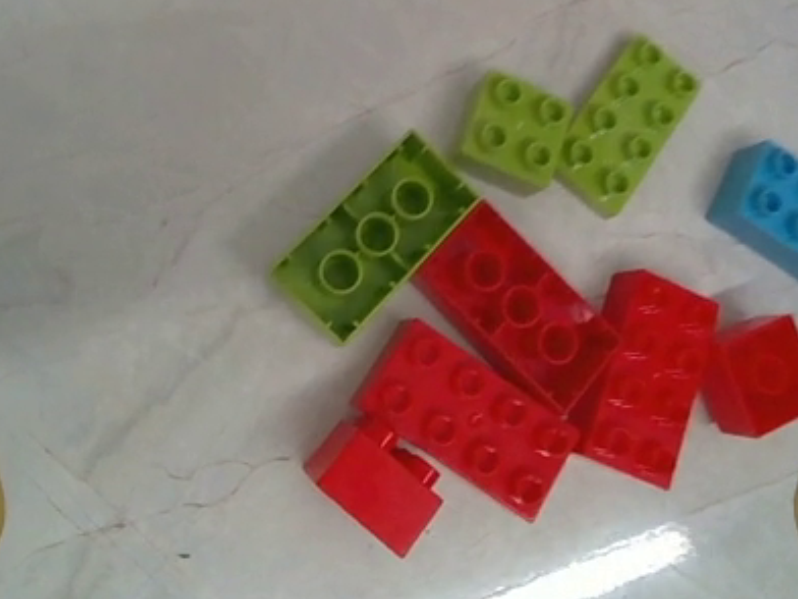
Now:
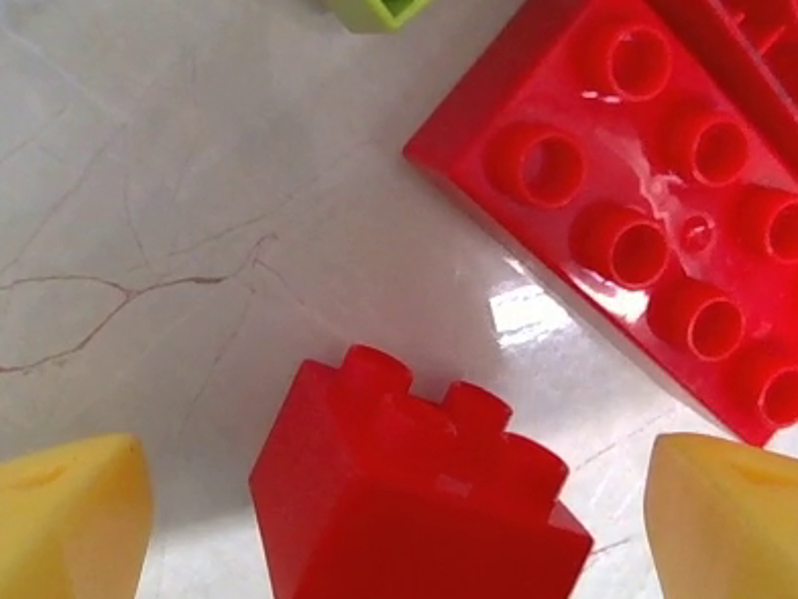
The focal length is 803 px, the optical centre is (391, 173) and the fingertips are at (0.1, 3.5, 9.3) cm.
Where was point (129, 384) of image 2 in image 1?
[254, 508]
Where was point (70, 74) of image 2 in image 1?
[226, 374]
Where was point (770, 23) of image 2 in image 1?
[497, 322]
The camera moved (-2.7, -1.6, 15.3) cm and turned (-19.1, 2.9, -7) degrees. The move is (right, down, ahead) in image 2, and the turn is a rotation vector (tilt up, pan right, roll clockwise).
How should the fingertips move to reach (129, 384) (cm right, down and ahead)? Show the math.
Same point in image 1: (254, 508)
Lens distortion: small
Without the rotation = (254, 508) rotated by (19.1, -2.9, 7) degrees = (201, 205)
Disparity in y = 205 - 384 = -179 px
Pixels from centre = 205 - 173 = 32 px
Depth = (focal length × move down - pixels from centre × move ahead) / disparity = (803 × (-1.6) - 32 × 15.3) / (-179) = (-1284.8 - 489.6) / (-179) = -1774.4 / (-179) = 9.9 cm
Right of the camera = (x - centre x) × depth / focal length = (129 - 391) × 9.9 / 803 = -3.2 cm
Down from the camera = (y - centre y) × depth / focal length = (384 - 173) × 9.9 / 803 = 2.6 cm
Offset = (right, down, depth) - fingertips = (-3.2, 2.6, 9.9) - (0.1, 3.5, 9.3) = (-3.3, -0.9, 0.6) cm
Would closing now pinch that exact spot? maybe
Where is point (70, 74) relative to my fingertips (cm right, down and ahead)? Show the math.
Same point in image 1: (226, 374)
Lens distortion: small
Without the rotation = (226, 374) rotated by (19.1, -2.9, 7) degrees = (180, 80)
Disparity in x = 180 - 70 = 110 px
Pixels from centre = 180 - 391 = -211 px
Depth = (focal length × move right - pixels from centre × move ahead) / disparity = (803 × (-2.7) - (-211) × 15.3) / 110 = (-2168.1 - (-3228.3)) / 110 = 1060.2 / 110 = 9.6 cm
Right of the camera = (x - centre x) × depth / focal length = (70 - 391) × 9.6 / 803 = -3.8 cm
Down from the camera = (y - centre y) × depth / focal length = (74 - 173) × 9.6 / 803 = -1.2 cm
Offset = (right, down, depth) - fingertips = (-3.8, -1.2, 9.6) - (0.1, 3.5, 9.3) = (-3.9, -4.7, 0.3) cm
Would closing now pinch that exact spot? no
